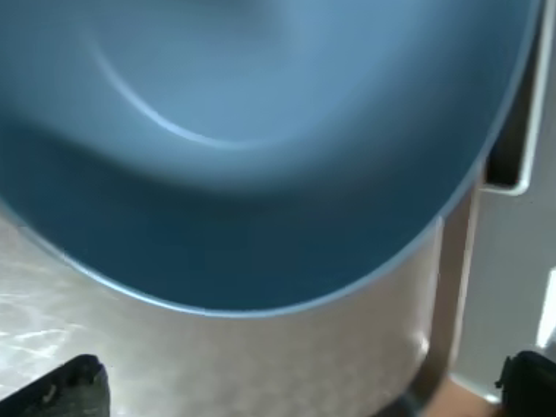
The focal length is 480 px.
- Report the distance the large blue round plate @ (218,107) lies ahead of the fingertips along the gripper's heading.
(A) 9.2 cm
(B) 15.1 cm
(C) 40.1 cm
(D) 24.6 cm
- A
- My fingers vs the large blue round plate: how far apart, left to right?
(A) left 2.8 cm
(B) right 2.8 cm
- A
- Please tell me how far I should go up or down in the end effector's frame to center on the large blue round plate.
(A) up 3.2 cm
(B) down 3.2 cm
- A
